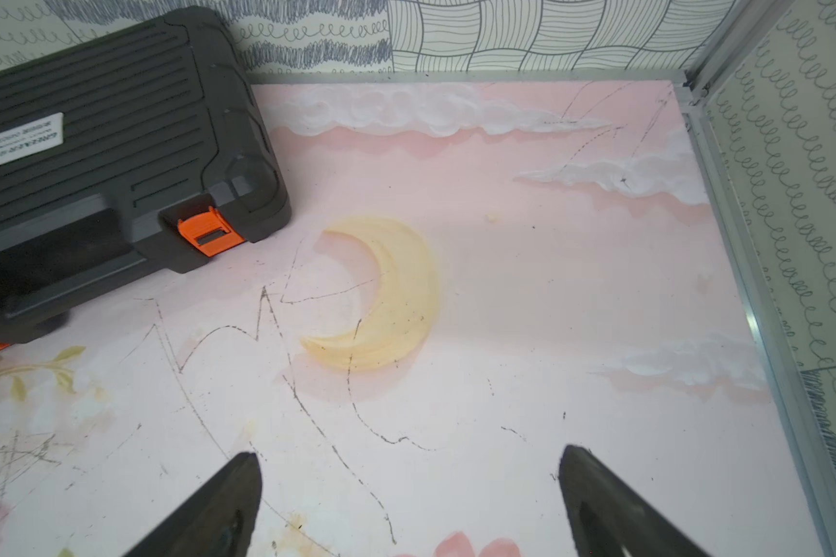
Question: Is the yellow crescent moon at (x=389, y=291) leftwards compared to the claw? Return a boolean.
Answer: true

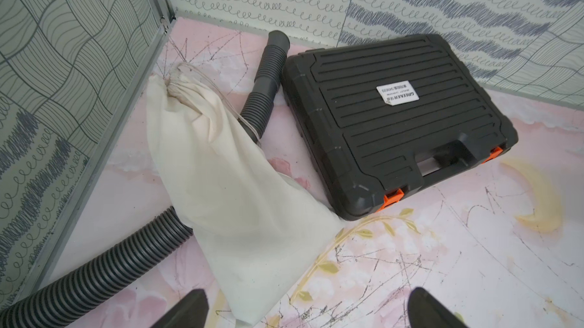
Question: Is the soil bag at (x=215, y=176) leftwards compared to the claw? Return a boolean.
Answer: true

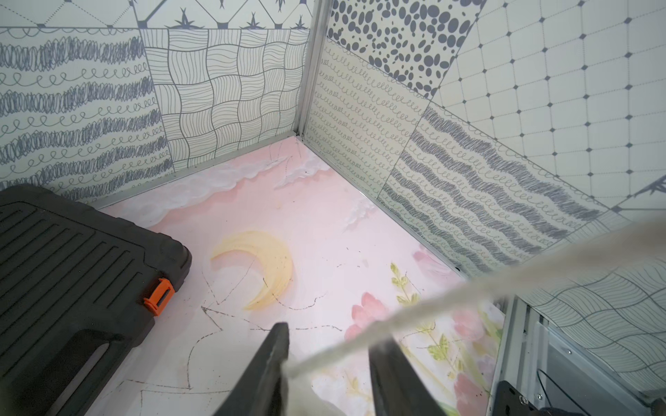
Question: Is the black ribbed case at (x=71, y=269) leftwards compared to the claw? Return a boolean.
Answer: true

